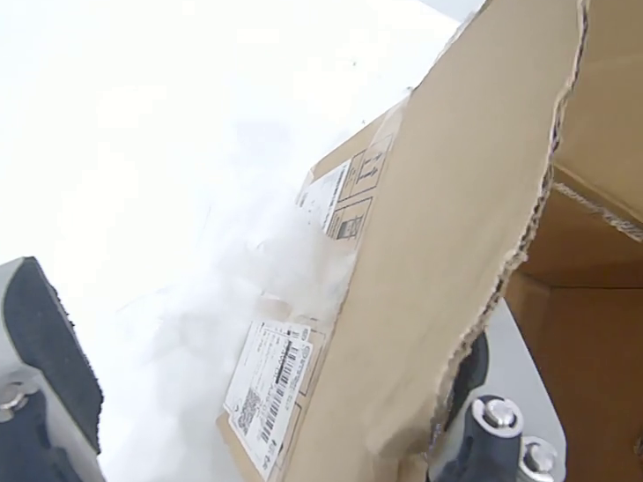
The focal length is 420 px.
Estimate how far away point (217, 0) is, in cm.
35.4
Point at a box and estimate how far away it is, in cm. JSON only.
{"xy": [621, 151], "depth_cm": 22.8}
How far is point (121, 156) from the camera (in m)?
0.332
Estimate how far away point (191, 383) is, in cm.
34.1
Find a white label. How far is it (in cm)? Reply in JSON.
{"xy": [273, 364], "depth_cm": 26.1}
